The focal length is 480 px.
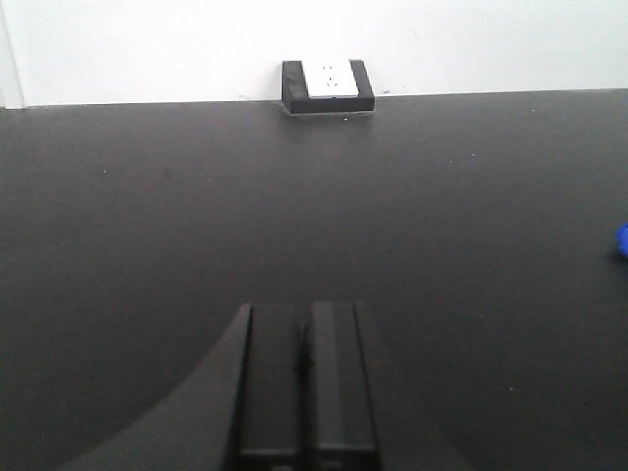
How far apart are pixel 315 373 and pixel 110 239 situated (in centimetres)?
39.0

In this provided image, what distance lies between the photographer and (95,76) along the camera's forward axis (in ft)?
2.59

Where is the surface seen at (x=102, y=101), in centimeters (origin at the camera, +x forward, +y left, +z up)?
(80.5, 32.5, 18.6)

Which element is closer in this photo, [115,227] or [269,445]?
[269,445]

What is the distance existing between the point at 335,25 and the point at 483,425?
0.70m

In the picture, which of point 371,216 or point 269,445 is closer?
point 269,445

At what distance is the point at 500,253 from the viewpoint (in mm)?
435

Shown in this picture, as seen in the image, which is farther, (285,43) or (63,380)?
(285,43)

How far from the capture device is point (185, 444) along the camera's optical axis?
0.233 feet

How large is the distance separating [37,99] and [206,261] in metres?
0.55

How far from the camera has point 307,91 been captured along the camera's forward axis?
0.81 meters

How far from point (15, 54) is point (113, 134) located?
235 mm

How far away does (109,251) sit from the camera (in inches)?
16.63

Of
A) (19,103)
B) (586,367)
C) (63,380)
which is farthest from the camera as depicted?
(19,103)

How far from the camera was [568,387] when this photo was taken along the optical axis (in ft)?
1.00

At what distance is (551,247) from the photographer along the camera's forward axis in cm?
44.5

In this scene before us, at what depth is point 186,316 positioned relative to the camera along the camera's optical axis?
351mm

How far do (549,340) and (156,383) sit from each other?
263 mm

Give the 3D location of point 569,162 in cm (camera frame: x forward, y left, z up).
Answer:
(62.6, -34.2, 6.7)

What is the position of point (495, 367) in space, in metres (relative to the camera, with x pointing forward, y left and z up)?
(0.316, -0.125, -0.098)

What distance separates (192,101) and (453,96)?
0.47 m

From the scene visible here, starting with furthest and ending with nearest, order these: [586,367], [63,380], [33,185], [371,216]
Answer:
[33,185], [371,216], [586,367], [63,380]

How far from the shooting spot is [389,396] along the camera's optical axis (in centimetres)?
8.4
